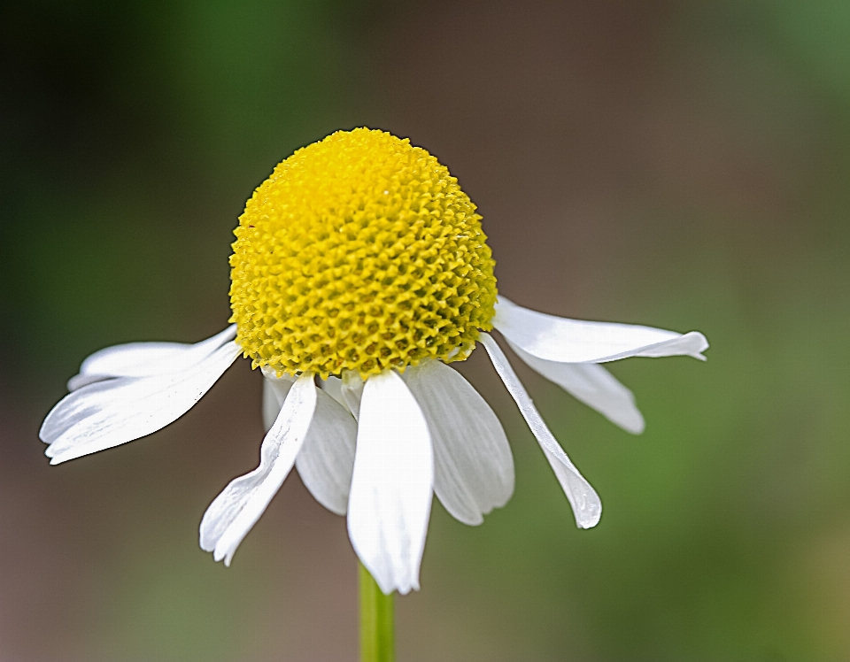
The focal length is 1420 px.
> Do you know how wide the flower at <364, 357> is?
approx. 2.1 cm
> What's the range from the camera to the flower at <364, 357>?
approx. 4.5 cm
